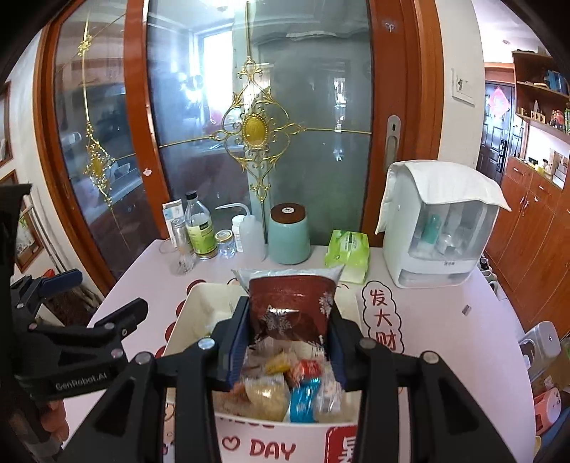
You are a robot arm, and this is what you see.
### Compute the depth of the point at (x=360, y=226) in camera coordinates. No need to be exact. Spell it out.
Sixty-four centimetres

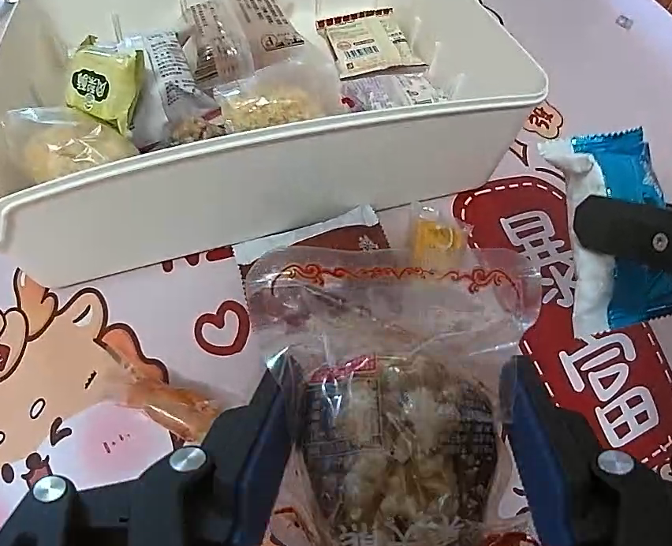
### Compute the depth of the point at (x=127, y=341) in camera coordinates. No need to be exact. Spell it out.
Twenty-four centimetres

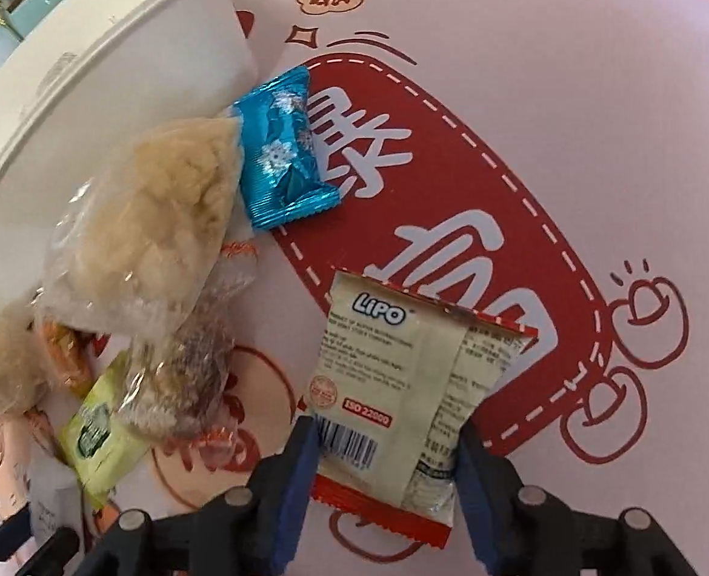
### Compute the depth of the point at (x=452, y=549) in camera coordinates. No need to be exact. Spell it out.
Eleven centimetres

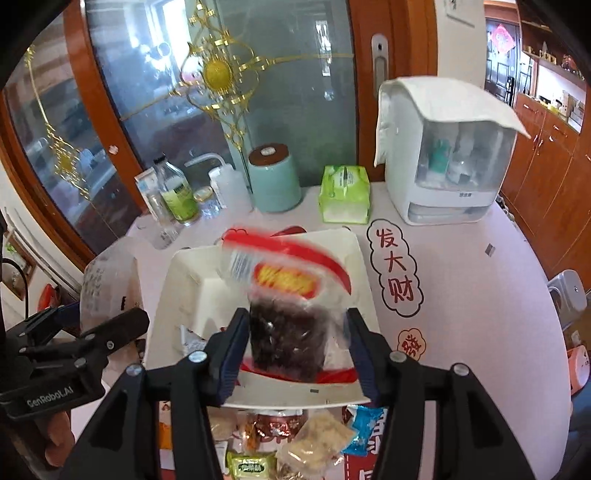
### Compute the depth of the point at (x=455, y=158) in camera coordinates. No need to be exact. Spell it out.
Thirty-two centimetres

